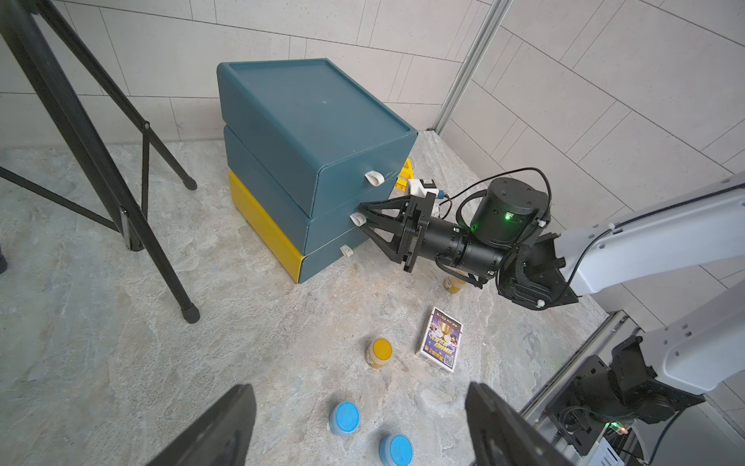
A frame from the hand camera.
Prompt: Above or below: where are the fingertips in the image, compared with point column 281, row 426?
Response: above

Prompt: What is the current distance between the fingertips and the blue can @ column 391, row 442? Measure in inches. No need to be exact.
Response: around 11 in

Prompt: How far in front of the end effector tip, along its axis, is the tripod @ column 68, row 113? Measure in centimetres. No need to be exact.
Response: around 16 cm

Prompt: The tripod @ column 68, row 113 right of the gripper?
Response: no

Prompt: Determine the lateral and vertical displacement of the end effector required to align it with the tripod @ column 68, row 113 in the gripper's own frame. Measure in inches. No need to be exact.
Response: left by 9 in, then up by 3 in

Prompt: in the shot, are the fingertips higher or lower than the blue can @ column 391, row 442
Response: higher

